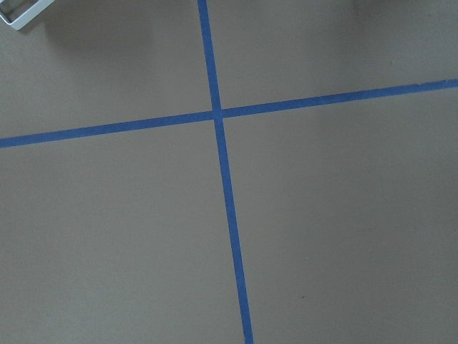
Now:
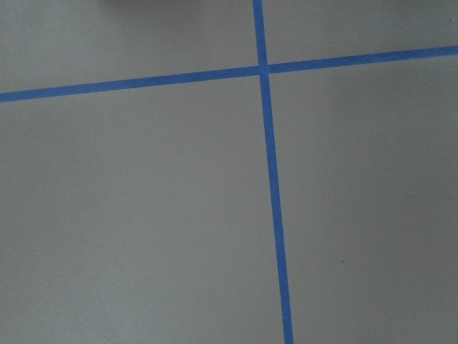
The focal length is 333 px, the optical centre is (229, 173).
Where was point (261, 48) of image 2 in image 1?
[214, 93]
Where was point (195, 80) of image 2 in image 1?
[150, 126]
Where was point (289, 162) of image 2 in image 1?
[246, 202]
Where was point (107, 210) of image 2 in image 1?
[66, 259]
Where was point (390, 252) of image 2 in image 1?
[347, 285]
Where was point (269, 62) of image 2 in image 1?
[223, 107]
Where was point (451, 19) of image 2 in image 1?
[391, 62]
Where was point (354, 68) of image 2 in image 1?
[304, 110]
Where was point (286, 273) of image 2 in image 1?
[248, 312]
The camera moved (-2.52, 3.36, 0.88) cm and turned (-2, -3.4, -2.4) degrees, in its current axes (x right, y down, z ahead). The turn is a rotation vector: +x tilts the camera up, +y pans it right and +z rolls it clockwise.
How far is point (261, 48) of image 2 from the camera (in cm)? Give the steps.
In image 1: (214, 93)
Lens distortion: small
With the camera's turn undone = (214, 93) rotated by (2, 3.4, 2.4) degrees = (237, 81)
Shift in y = 81 - 48 = 33 px
Pixels from centre = 81 - 173 = -92 px
Depth = (focal length * move down - pixels from centre * move ahead) / shift = (333 * 3.36 - (-92) * 0.88) / 33 = (1118.88 - (-80.96)) / 33 = 1199.84 / 33 = 36.4 cm
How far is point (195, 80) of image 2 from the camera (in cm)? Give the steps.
In image 1: (150, 126)
Lens distortion: small
With the camera's turn undone = (150, 126) rotated by (2, 3.4, 2.4) degrees = (172, 112)
Shift in y = 112 - 80 = 32 px
Pixels from centre = 112 - 173 = -61 px
Depth = (focal length * move down - pixels from centre * move ahead) / shift = (333 * 3.36 - (-61) * 0.88) / 32 = (1118.88 - (-53.68)) / 32 = 1172.56 / 32 = 36.6 cm
